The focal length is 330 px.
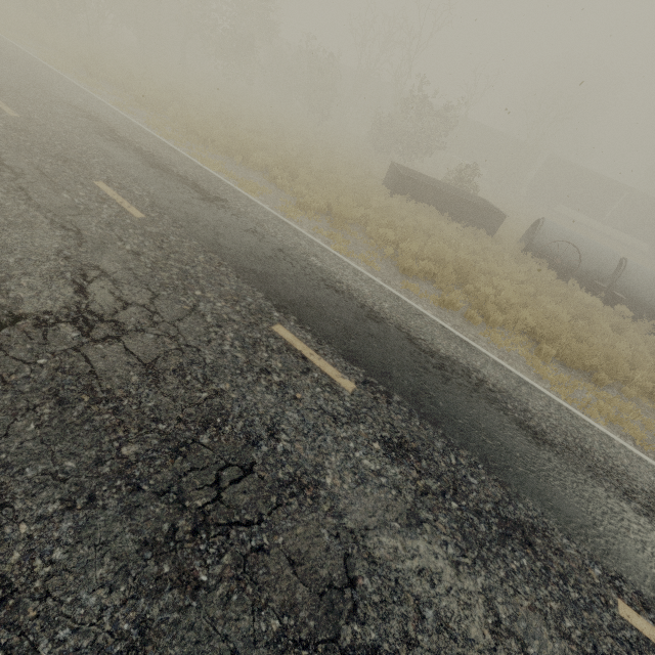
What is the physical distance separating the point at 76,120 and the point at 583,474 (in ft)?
44.6

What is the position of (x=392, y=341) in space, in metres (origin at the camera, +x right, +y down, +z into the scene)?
(1.14, 0.24, 5.76)

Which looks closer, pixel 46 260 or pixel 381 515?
pixel 381 515

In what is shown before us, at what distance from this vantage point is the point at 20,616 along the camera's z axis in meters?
2.05

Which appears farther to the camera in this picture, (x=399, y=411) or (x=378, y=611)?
(x=399, y=411)

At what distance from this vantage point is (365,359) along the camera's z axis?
199 inches

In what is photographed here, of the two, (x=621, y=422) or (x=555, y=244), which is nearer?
(x=621, y=422)

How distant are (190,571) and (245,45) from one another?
32360 millimetres

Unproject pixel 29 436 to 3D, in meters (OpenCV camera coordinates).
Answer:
(-2.54, 0.93, 2.79)

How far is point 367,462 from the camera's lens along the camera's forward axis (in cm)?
366

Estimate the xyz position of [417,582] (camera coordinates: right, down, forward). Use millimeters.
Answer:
(789, 2251, 2887)

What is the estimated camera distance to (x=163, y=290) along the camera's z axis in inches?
185

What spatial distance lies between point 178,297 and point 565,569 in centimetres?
566

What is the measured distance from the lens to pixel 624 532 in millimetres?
4164

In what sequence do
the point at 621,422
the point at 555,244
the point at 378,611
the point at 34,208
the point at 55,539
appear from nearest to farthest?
the point at 55,539 → the point at 378,611 → the point at 34,208 → the point at 621,422 → the point at 555,244

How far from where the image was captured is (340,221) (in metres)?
9.98

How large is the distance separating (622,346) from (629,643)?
9.58 metres

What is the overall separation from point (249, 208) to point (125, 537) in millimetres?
7490

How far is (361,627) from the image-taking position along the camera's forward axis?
2.53 m

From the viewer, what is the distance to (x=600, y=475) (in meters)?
4.92

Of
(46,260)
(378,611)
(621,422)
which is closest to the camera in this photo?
(378,611)

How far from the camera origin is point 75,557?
7.63 ft

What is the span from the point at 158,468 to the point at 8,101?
35.0 feet
